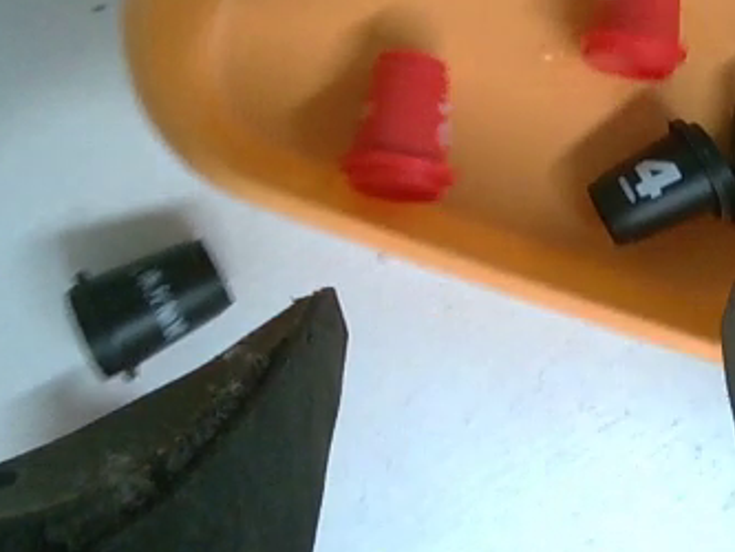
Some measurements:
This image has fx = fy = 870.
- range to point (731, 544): 31.2 cm
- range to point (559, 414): 30.4 cm
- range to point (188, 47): 26.0 cm
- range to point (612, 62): 27.9 cm
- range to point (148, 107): 22.5 cm
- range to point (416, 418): 30.2 cm
